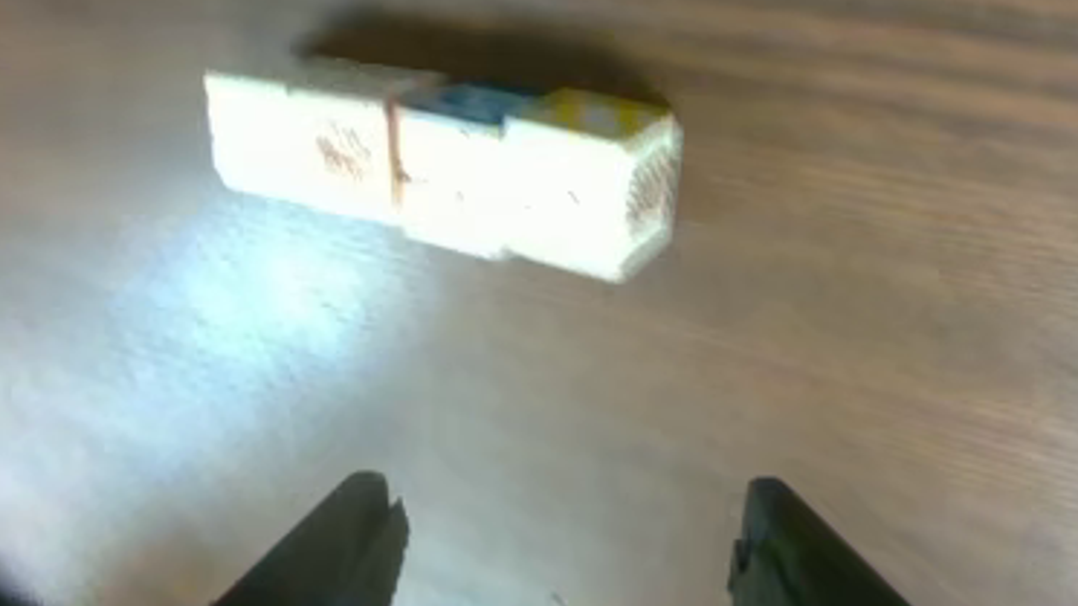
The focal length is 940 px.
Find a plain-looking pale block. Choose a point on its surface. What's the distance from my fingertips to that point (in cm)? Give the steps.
Where the fingertips would meet: at (557, 522), depth ≈ 9.5 cm
Plain-looking pale block: at (589, 146), depth ≈ 20.1 cm
Ahead = object depth - fingertip depth = 20.1 - 9.5 = 10.6 cm
Right of the fingertips ≈ 0.7 cm
Down from the fingertips ≈ -4.1 cm
Distance = √(ahead² + right² + down²) = √(10.6² + 0.7² + (-4.1)²) = 11.4 cm
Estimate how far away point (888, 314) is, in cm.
21.1
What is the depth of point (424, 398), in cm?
28.9
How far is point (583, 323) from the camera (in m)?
0.25
